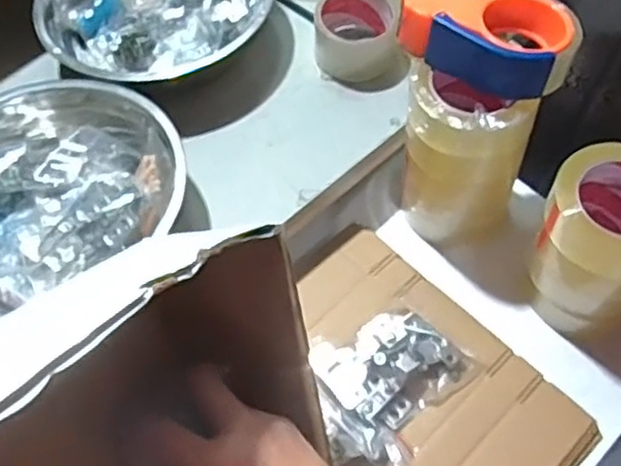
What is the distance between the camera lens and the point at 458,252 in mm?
714

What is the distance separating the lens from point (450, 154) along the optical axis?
0.618m

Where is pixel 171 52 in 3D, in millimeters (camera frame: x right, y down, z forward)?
(-146, -191, 721)

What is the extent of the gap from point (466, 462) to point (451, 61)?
0.350 metres

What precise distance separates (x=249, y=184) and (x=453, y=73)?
0.226 metres

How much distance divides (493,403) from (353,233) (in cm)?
22.4

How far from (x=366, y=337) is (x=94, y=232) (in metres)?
0.261

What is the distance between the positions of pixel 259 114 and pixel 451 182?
0.724 ft

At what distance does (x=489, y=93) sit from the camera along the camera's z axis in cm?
58.8

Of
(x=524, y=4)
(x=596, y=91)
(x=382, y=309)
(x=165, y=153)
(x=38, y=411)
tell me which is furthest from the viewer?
(x=596, y=91)

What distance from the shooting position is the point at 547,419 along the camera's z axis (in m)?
0.628

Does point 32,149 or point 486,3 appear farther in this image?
point 32,149

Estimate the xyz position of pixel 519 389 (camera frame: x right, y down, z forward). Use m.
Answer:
(0.195, 0.145, 0.640)

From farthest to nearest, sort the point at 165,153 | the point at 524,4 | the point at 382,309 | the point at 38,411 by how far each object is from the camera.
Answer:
the point at 382,309, the point at 165,153, the point at 524,4, the point at 38,411

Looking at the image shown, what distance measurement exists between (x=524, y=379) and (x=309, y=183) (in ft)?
0.909

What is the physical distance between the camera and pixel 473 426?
62.2 centimetres

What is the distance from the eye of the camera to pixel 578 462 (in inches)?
24.30

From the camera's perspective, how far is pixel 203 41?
0.728 m

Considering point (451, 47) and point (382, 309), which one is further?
point (382, 309)

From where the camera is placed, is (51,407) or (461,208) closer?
(51,407)

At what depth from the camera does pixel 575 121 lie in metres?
1.027

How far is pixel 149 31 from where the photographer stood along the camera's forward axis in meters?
0.728

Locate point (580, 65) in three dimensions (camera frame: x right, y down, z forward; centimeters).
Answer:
(38.5, -23.9, 95.9)
